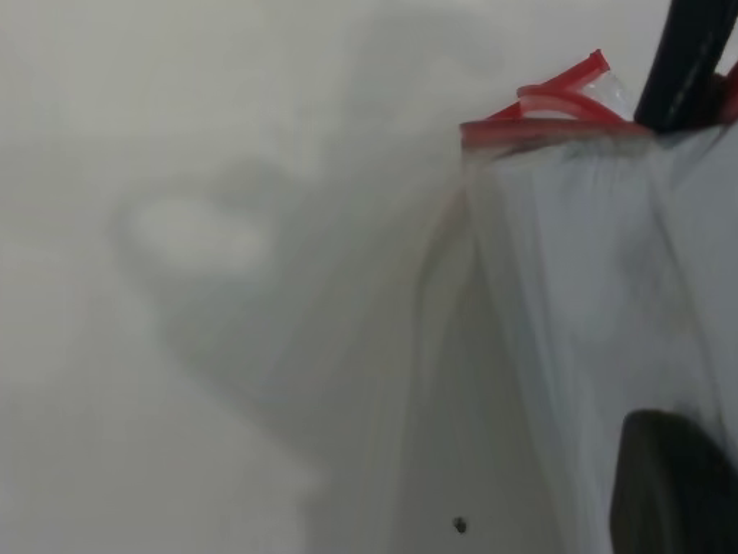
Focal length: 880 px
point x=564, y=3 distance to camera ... 401 mm
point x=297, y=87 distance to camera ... 344 mm
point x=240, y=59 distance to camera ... 345 mm
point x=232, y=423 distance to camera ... 272 mm
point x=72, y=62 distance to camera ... 328 mm
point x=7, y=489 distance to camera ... 248 mm
